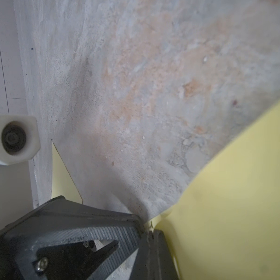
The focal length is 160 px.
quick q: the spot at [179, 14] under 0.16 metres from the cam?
Yep.
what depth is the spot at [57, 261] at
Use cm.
12.0 centimetres.
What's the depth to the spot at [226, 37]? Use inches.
2.4 inches.
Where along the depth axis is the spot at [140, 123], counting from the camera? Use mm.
106 millimetres.
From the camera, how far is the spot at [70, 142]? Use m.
0.224 metres.
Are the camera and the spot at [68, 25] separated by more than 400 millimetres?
Nope.
